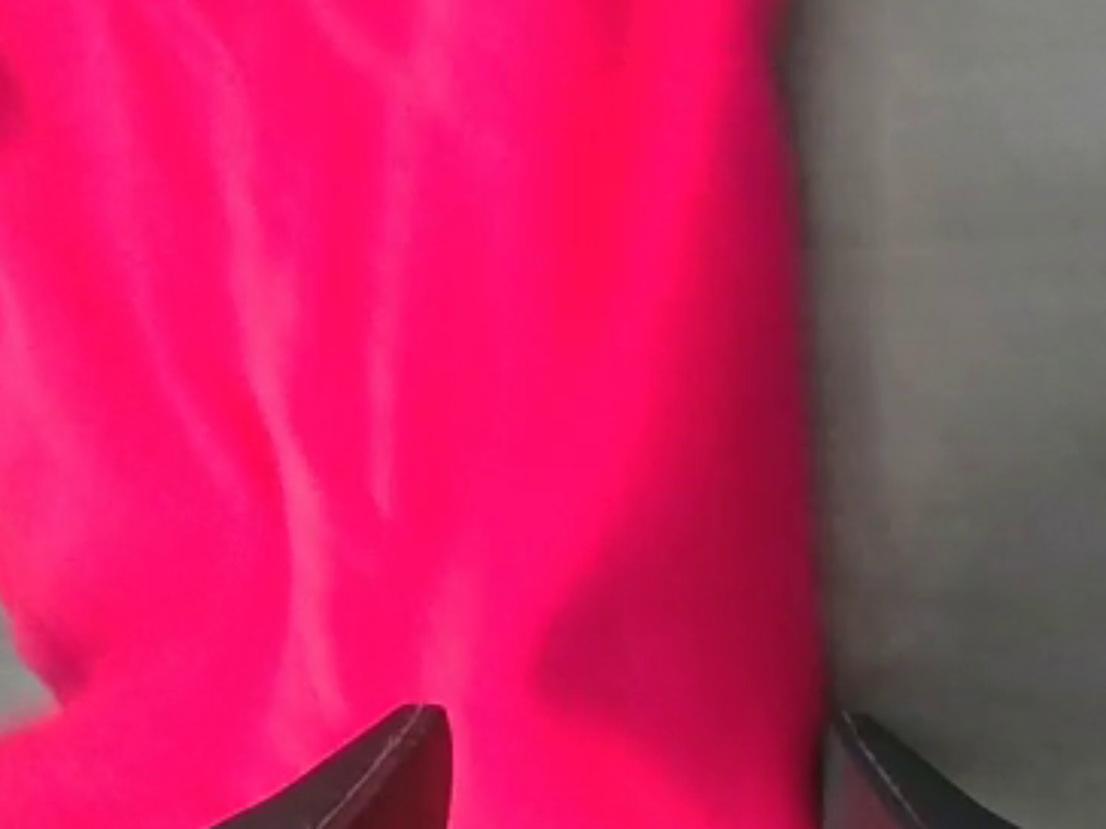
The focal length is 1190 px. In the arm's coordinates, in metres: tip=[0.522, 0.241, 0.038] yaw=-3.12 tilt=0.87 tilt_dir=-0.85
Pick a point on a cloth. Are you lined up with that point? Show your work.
Cloth: at (353, 208)
Going straight down, the gripper lands at: (660, 716)
Offset right in the picture ≈ -0.055 m
Offset up in the picture ≈ 0.065 m
Picture right, in the arm's axes = (cos(yaw), sin(yaw)) = (cos(-3.12), sin(-3.12)) = (-1.000, -0.022)
Picture up, in the arm's axes = (-sin(yaw), cos(yaw)) = (0.022, -1.000)
Move = offset right * picture right + offset up * picture up = -0.055 * (-1.000, -0.022) + 0.065 * (0.022, -1.000) = (0.056, -0.064) m
New position = tip + move = (0.522, 0.241) + (0.056, -0.064) = (0.578, 0.177) m
Length of the move = sqrt(0.056^2 + (-0.064)^2) = 0.085 m
Lined up (within 0.02 m)? 0.085 >= 0.02, so no
